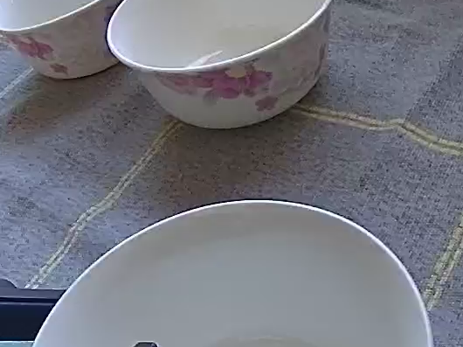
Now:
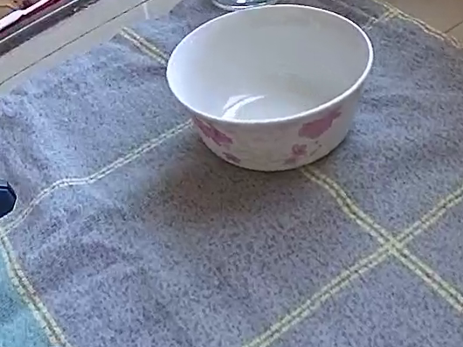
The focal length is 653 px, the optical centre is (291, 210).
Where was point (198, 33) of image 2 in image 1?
out of view
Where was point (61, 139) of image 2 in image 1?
out of view
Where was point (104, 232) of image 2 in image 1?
out of view
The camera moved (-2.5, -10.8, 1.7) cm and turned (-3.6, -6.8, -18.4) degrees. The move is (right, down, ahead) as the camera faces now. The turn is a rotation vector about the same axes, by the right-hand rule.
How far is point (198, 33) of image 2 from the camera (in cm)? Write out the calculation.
Same point in image 1: out of view, so can't triangulate
Depth: about 36.8 cm
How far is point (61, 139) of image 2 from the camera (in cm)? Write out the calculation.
Same point in image 1: out of view, so can't triangulate
Depth: about 39.8 cm
